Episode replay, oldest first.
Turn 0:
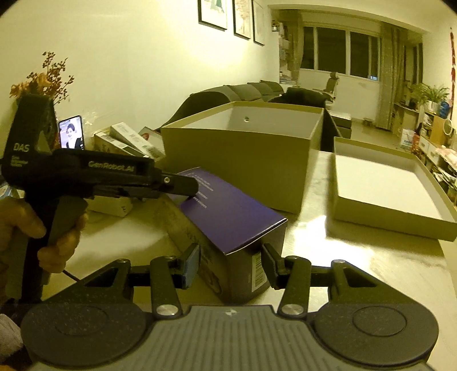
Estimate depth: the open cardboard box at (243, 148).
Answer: 29.1 cm
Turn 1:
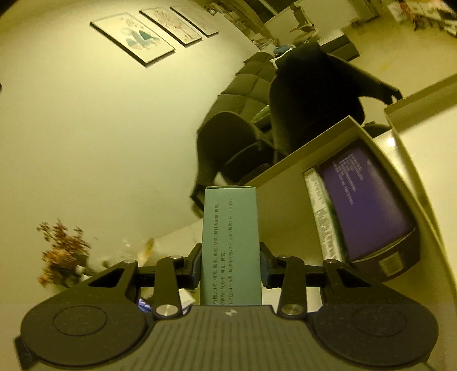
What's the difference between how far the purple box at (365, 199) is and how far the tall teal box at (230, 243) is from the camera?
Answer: 6.3 cm
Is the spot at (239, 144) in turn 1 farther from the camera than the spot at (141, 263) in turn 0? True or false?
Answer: true
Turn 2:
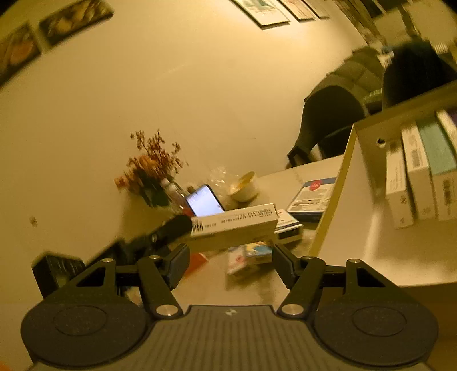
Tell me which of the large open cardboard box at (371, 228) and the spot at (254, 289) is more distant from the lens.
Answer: the spot at (254, 289)
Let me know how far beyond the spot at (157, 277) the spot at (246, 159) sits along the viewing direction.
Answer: 99.5 cm
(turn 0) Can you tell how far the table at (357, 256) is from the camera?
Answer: 23.1 cm
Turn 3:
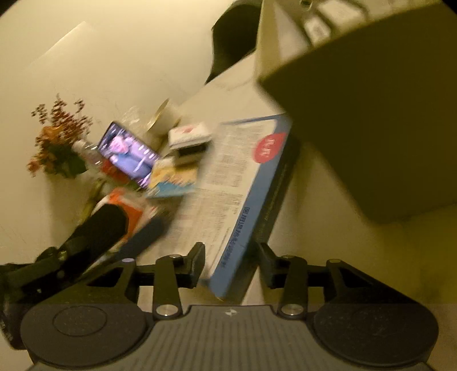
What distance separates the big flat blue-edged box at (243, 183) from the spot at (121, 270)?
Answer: 13.1 cm
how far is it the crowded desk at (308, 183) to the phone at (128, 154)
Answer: 36.2 cm
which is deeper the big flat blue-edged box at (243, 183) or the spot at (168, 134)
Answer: the spot at (168, 134)
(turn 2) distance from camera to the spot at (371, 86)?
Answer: 144.3 cm
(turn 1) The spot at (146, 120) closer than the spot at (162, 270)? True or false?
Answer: false
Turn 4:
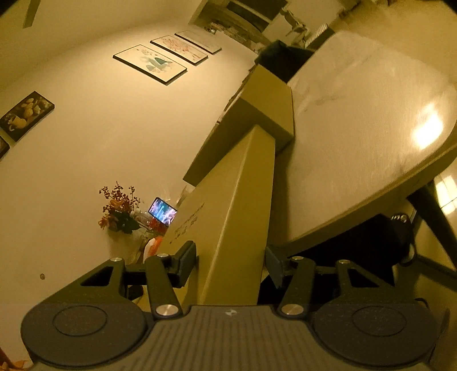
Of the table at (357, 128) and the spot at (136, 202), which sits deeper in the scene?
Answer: the spot at (136, 202)
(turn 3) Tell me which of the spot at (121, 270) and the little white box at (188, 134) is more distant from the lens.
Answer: the little white box at (188, 134)
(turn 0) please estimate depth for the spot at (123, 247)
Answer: 26.5 cm
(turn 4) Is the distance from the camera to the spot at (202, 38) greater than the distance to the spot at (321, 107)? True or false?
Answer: true
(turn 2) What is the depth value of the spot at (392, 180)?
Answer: 21.9 cm
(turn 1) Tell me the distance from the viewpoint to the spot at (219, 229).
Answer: 12.3 cm
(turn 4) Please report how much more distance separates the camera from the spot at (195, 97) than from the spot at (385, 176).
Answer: 175.5 cm
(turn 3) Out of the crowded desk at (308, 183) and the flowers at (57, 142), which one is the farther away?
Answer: the flowers
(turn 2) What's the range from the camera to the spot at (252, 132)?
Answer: 110.5 cm
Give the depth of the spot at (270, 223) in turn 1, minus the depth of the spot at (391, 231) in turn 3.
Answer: 25.2 cm
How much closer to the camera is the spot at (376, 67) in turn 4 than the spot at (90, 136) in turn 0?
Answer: 40.0 cm
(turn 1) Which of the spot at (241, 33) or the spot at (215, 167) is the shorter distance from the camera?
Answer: the spot at (215, 167)
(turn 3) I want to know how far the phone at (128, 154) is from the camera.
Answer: 39.6 cm
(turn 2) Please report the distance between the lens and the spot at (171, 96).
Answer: 89.6 cm
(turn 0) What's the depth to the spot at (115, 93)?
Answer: 89.7 cm
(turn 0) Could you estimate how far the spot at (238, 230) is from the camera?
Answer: 14.2 cm
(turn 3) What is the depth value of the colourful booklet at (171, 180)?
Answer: 28.5 cm
